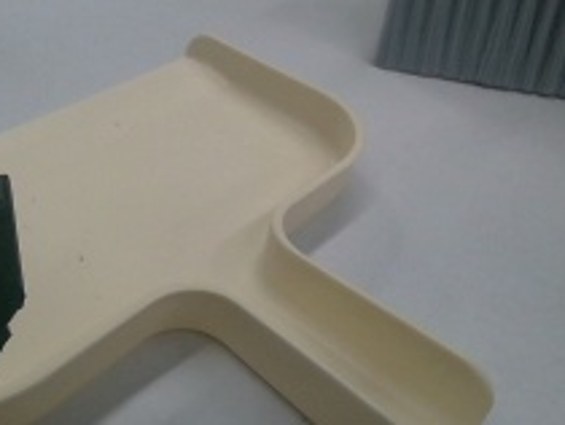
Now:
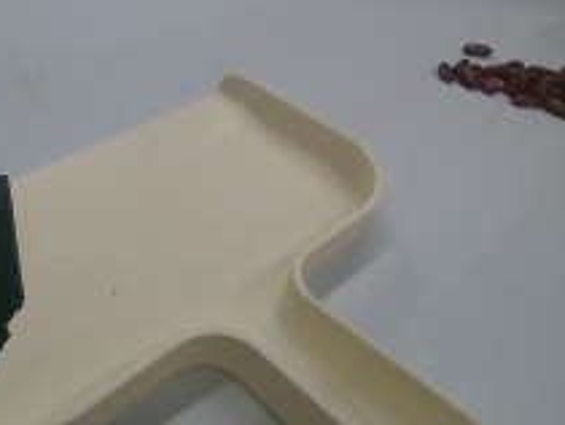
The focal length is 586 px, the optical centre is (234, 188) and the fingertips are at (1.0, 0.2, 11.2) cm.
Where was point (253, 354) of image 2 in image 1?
[234, 309]
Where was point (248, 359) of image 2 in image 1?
[229, 314]
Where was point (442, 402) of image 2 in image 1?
[441, 351]
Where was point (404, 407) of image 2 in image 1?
[400, 360]
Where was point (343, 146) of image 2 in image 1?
[320, 104]
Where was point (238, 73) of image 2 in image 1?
[208, 35]
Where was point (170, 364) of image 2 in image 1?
[143, 323]
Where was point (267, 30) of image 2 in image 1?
out of view
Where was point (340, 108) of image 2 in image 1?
[313, 71]
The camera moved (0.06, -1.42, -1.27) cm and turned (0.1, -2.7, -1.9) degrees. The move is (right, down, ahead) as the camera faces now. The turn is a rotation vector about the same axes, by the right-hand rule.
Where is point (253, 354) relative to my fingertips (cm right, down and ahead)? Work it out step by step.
In image 1: (234, 309)
Lens distortion: small
Corrected for the turn = (234, 309) rotated by (-0.1, 2.7, 1.9) degrees = (258, 311)
Disparity in y = 311 - 354 = -43 px
Pixels from centre = 311 - 188 = 123 px
Depth = (focal length × move down - pixels from centre × move ahead) / disparity = (586 × (-1.42) - 123 × (-1.27)) / (-43) = (-832.12 - (-156.21)) / (-43) = -675.91 / (-43) = 15.7 cm
Right of the camera = (x - centre x) × depth / focal length = (253 - 234) × 15.7 / 586 = 0.5 cm
Down from the camera = (y - centre y) × depth / focal length = (354 - 188) × 15.7 / 586 = 4.4 cm
From the fingertips = (right, down, depth) - fingertips = (0.5, 4.4, 15.7) - (1.0, 0.2, 11.2) = (-0.5, 4.2, 4.5) cm
Between the fingers? no
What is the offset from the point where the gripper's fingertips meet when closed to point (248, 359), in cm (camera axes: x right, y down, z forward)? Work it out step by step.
In image 1: (229, 314)
Lens distortion: small
Corrected for the turn = (229, 314) rotated by (-0.1, 2.7, 1.9) degrees = (252, 315)
Disparity in y = 315 - 359 = -44 px
Pixels from centre = 315 - 188 = 127 px
Depth = (focal length × move down - pixels from centre × move ahead) / disparity = (586 × (-1.42) - 127 × (-1.27)) / (-44) = (-832.12 - (-161.29)) / (-44) = -670.83 / (-44) = 15.2 cm
Right of the camera = (x - centre x) × depth / focal length = (248 - 234) × 15.2 / 586 = 0.4 cm
Down from the camera = (y - centre y) × depth / focal length = (359 - 188) × 15.2 / 586 = 4.4 cm
From the fingertips = (right, down, depth) - fingertips = (0.4, 4.4, 15.2) - (1.0, 0.2, 11.2) = (-0.6, 4.2, 4.0) cm
Between the fingers? no
